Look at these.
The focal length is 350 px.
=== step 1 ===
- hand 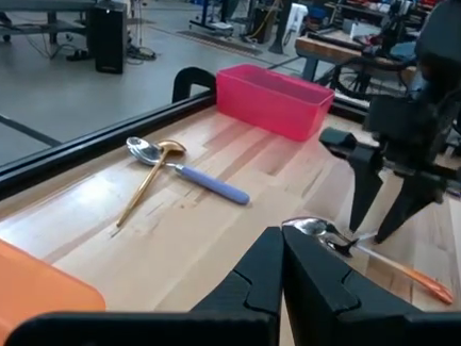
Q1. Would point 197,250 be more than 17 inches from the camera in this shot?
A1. no

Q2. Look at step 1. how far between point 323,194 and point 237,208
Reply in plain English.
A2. Approximately 4.8 inches.

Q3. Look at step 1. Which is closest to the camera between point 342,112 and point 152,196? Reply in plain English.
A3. Point 152,196, it seems.

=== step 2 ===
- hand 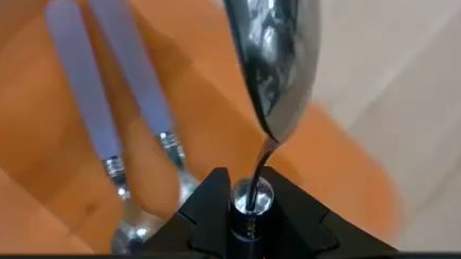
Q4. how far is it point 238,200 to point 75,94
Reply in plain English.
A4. Roughly 5.1 inches in a straight line.

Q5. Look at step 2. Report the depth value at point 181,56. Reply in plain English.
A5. I'd estimate 7.4 inches.

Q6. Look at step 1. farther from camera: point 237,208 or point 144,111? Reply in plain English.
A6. Point 144,111 is further away.

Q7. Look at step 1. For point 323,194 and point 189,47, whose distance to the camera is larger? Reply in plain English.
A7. point 189,47

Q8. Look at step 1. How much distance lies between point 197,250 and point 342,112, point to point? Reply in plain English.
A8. Roughly 20.3 inches in a straight line.

